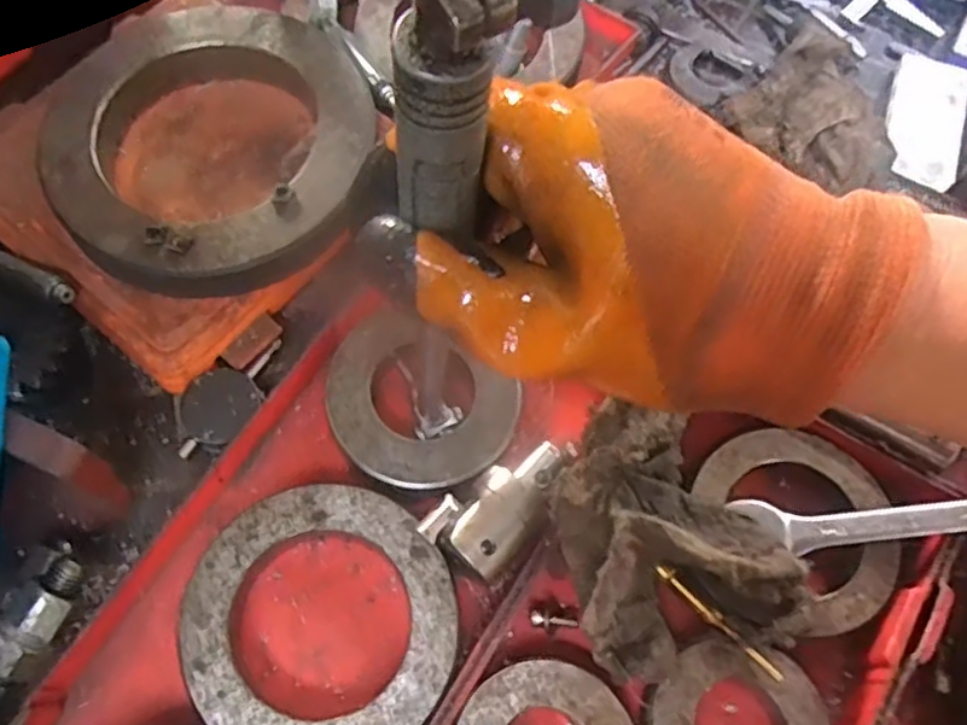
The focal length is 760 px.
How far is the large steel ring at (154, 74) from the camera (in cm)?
39.9
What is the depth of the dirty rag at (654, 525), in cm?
33.3
